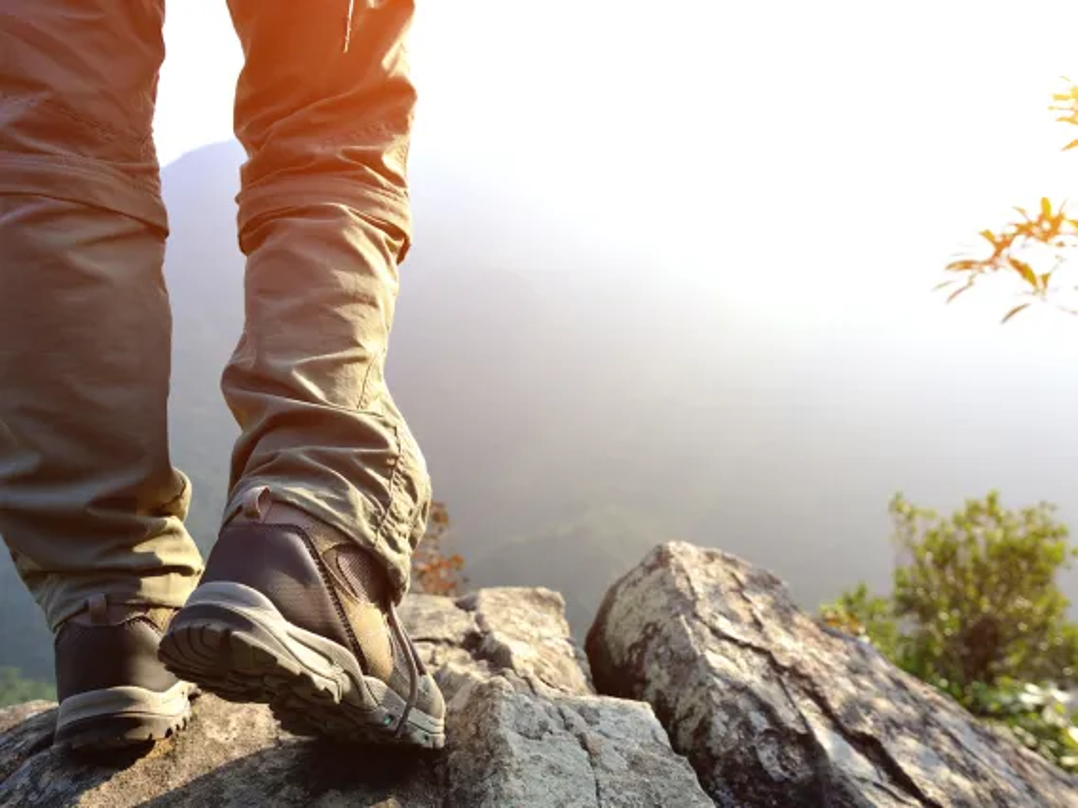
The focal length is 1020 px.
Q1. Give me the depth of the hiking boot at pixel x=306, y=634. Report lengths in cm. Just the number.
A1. 68.7

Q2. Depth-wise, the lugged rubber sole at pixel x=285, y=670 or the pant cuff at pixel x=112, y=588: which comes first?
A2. lugged rubber sole

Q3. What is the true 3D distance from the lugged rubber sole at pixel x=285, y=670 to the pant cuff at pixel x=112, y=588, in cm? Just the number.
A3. 24.7

